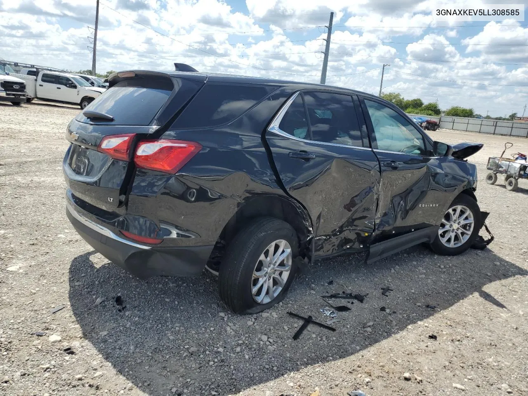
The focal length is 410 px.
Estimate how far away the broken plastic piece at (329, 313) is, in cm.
350.7
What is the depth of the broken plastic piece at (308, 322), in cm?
328.5
